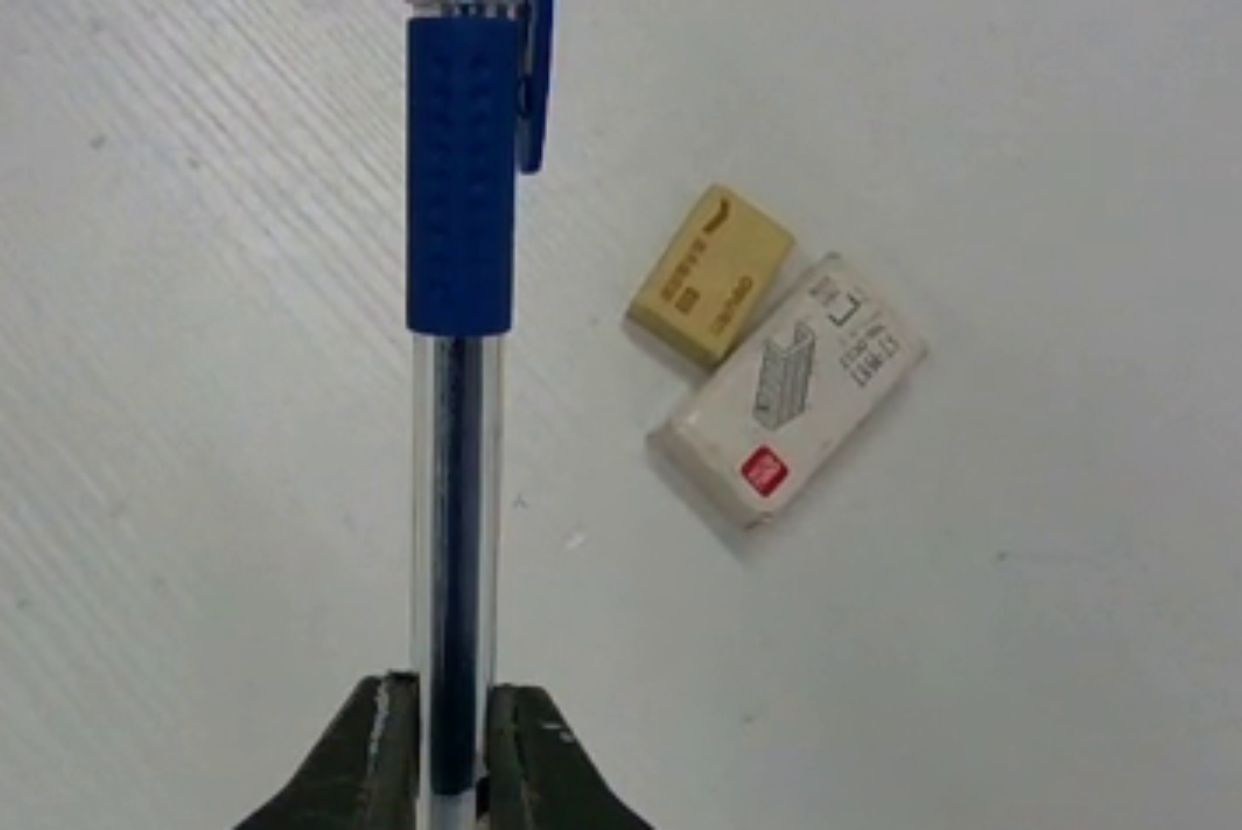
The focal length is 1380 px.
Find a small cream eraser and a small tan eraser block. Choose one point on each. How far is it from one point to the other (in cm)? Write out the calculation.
Small cream eraser: pixel (830, 351), depth ≈ 28.7 cm
Small tan eraser block: pixel (708, 281), depth ≈ 28.8 cm
Offset in the image plane ≈ 2.9 cm
Depth offset = 28.8 - 28.7 = 0.1 cm
Total distance = sqrt(offset in the image plane^2 + depth offset^2) = sqrt(2.9^2 + 0.1^2) = 2.9 cm
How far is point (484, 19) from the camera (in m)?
0.12
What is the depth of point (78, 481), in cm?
27.7
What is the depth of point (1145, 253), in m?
0.32
